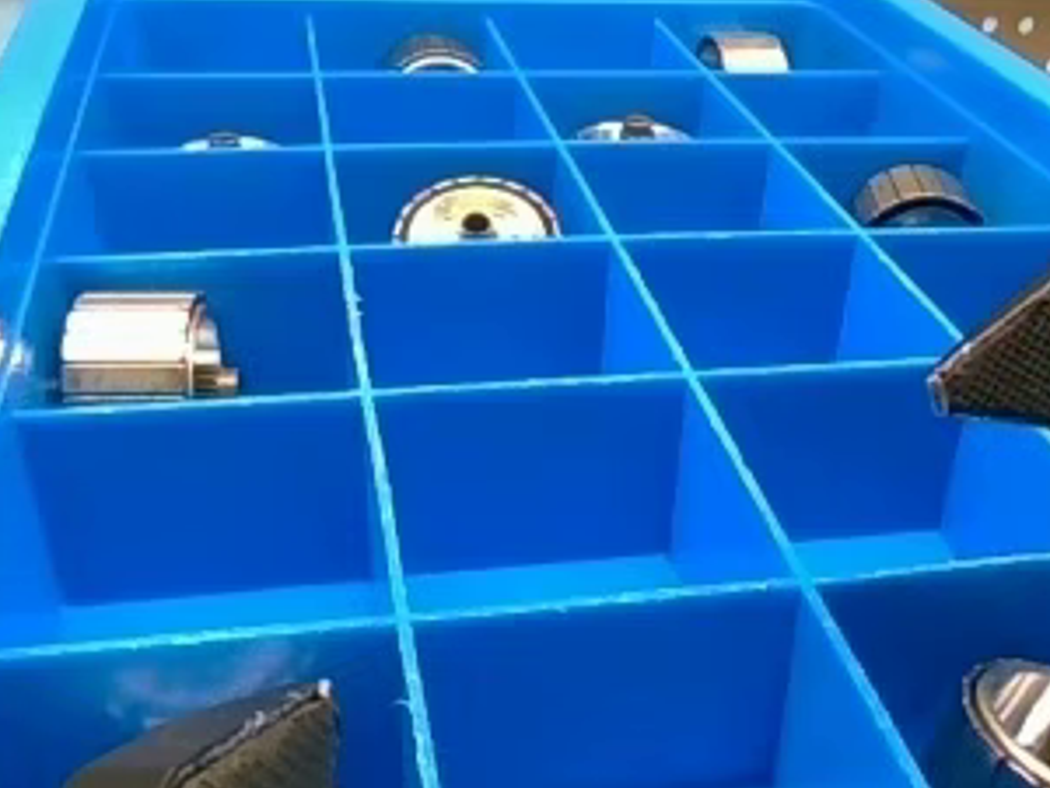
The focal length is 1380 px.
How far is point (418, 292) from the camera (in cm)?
24.6
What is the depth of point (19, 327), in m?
0.201
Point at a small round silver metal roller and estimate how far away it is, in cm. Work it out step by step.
Pixel: (470, 208)
Edge pixels: (404, 211), (554, 211)
Apparent size = 554 − 404 = 150 px
Real size ≈ 3.0 cm
Distance from the camera = focal length × real size / apparent size = 1380 × 3.0 / 150 = 27.6 cm
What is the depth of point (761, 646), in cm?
18.0
